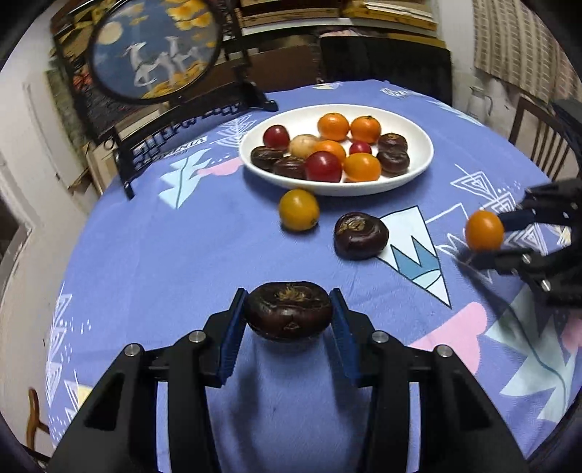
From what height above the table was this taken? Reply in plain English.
The camera is at 15.2 centimeters.
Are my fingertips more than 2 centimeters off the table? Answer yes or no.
yes
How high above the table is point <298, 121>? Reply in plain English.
It's 1.8 centimeters up.
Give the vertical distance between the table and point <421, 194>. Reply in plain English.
Its height is 0.0 centimeters.
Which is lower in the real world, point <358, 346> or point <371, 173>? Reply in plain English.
Point <371, 173> is lower.
